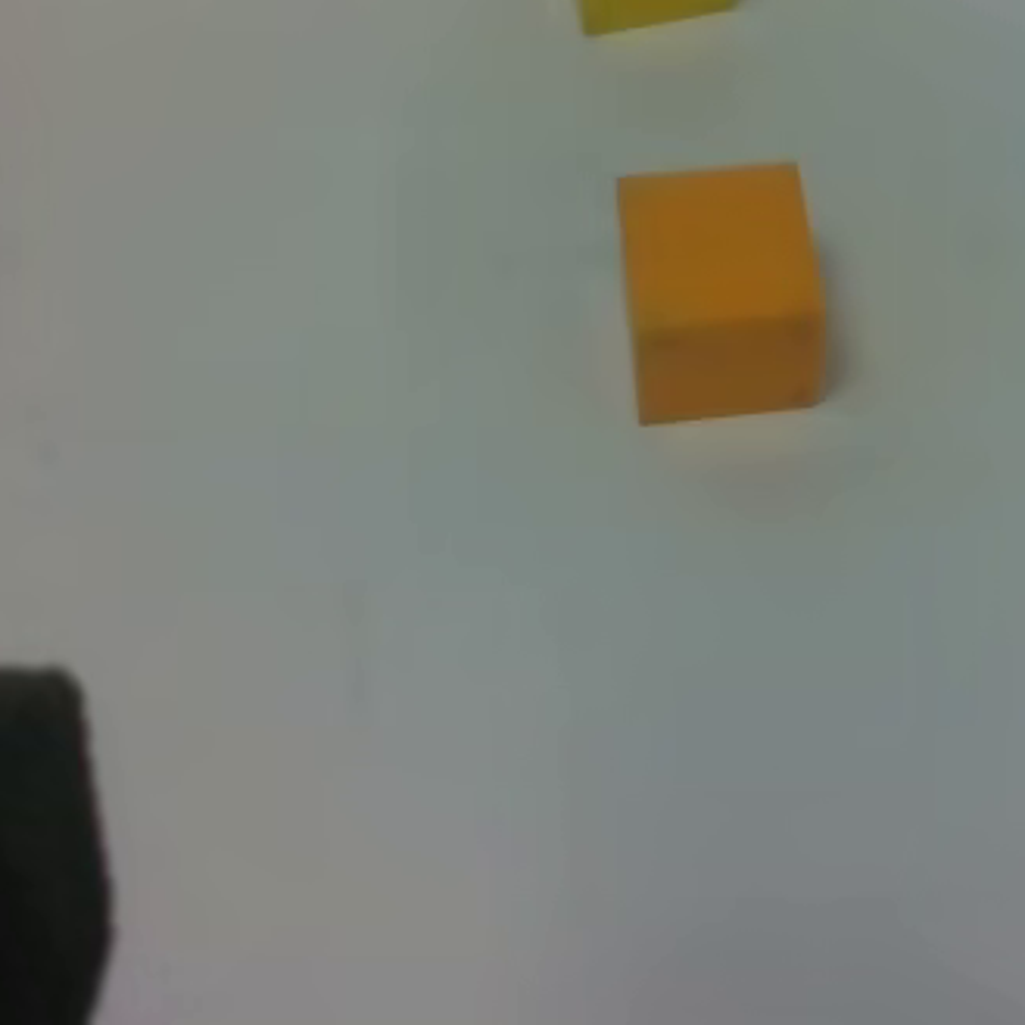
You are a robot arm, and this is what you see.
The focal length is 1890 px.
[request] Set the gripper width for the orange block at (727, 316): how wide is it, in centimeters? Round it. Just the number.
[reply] 4
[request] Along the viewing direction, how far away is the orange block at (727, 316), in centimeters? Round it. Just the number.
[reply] 39
